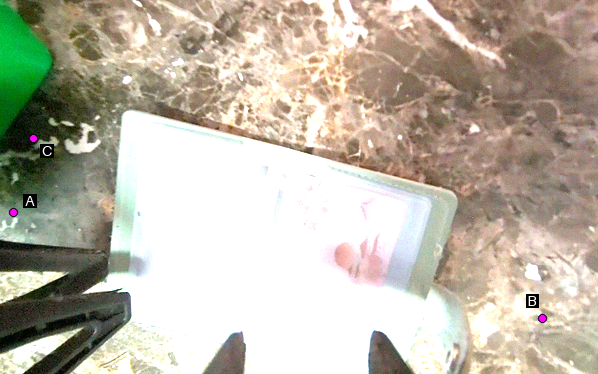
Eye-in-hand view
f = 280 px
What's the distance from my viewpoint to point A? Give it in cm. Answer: 17
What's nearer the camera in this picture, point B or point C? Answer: point B
